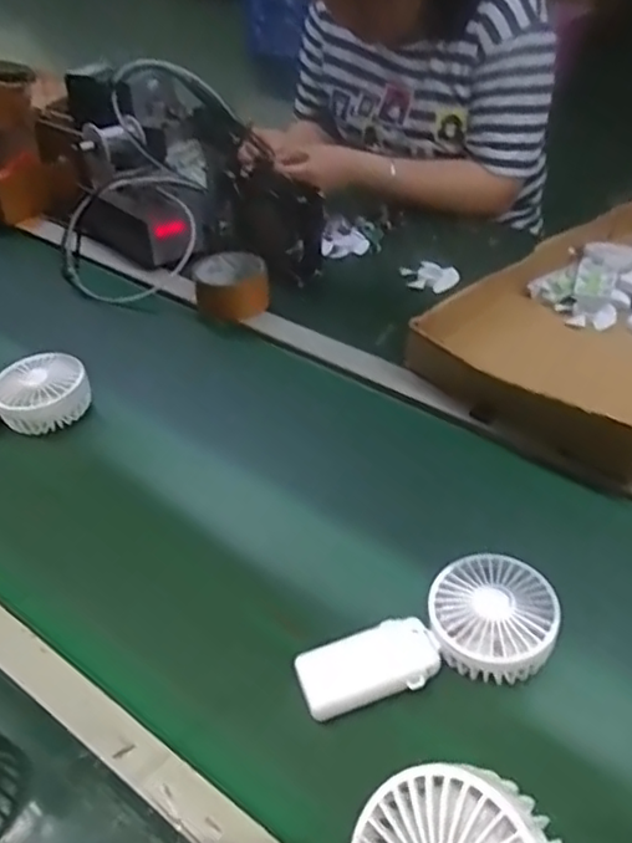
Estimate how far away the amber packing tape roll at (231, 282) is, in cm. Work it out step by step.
Edge pixels: (194, 286), (269, 286)
Physical span ≈ 9.1 cm
Span in the image = 269 − 194 = 75 px
Focal length ≈ 730 px
Distance from the camera = focal length × physical span / span in the image = 730 × 9.1 / 75 = 88.6 cm
